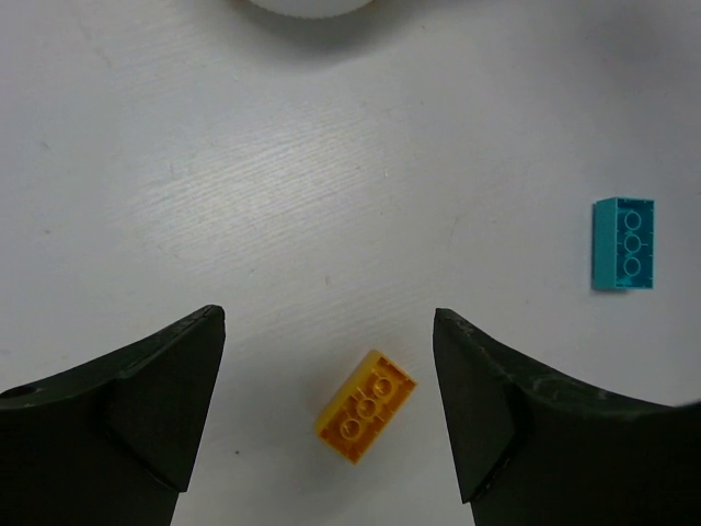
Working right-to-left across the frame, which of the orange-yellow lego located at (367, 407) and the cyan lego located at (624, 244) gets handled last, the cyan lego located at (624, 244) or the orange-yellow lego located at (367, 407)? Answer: the orange-yellow lego
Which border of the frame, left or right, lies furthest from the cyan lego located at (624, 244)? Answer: left
